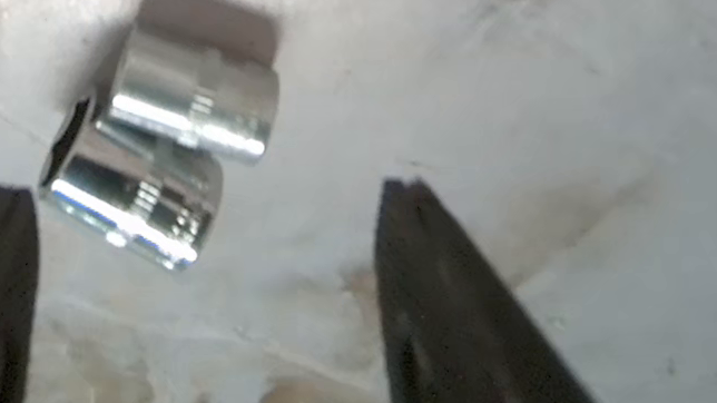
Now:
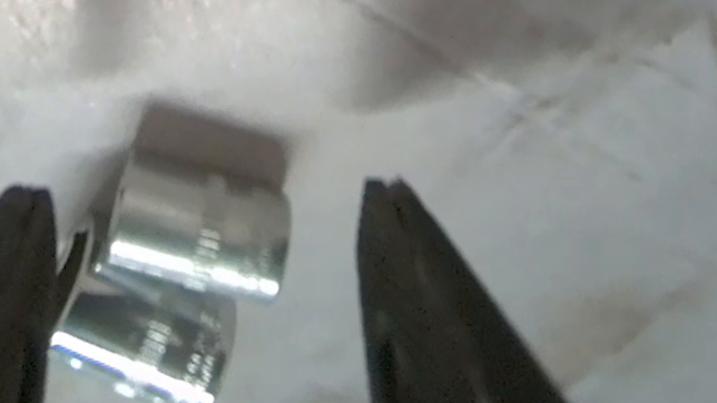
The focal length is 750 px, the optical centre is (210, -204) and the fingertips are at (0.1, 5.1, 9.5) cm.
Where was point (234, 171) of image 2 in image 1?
[229, 47]
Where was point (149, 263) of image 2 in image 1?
[147, 117]
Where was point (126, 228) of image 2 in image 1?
[128, 86]
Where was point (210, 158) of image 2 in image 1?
[208, 33]
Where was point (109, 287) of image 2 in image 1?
[108, 149]
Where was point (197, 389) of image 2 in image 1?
[183, 244]
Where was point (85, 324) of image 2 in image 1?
[82, 175]
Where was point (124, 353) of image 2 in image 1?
[116, 204]
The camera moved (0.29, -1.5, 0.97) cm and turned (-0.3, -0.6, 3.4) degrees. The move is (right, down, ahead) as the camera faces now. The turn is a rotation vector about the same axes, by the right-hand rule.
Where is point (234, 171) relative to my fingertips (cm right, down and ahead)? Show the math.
In image 1: (229, 47)
Lens distortion: small
Without the rotation = (229, 47) rotated by (0.3, 0.6, -3.4) degrees = (252, 41)
Disparity in y = 41 − 171 = -130 px
Pixels from centre = 41 − (-204) = 245 px
Depth = (focal length × move down − pixels from centre × move ahead) / disparity = (750 × (-1.5) − 245 × 0.97) / (-130) = (-1125 − 237.65) / (-130) = -1362.65 / (-130) = 10.5 cm
Right of the camera ≈ 0.3 cm
Down from the camera ≈ 4.9 cm
From the fingertips = (right, down, depth) − fingertips = (0.3, 4.9, 10.5) − (0.1, 5.1, 9.5) = (0.2, -0.2, 1.0) cm
Would closing now pinch that exact spot? maybe
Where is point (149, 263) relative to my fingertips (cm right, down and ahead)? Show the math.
In image 1: (147, 117)
Lens distortion: small
Without the rotation = (147, 117) rotated by (0.3, 0.6, -3.4) degrees = (174, 115)
Disparity in y = 115 − 263 = -148 px
Pixels from centre = 115 − (-204) = 319 px
Depth = (focal length × move down − pixels from centre × move ahead) / disparity = (750 × (-1.5) − 319 × 0.97) / (-148) = (-1125 − 309.43) / (-148) = -1434.43 / (-148) = 9.7 cm
Right of the camera ≈ -0.8 cm
Down from the camera ≈ 5.6 cm
From the fingertips = (right, down, depth) − fingertips = (-0.8, 5.6, 9.7) − (0.1, 5.1, 9.5) = (-0.9, 0.5, 0.2) cm
Would closing now pinch that exact spot? yes
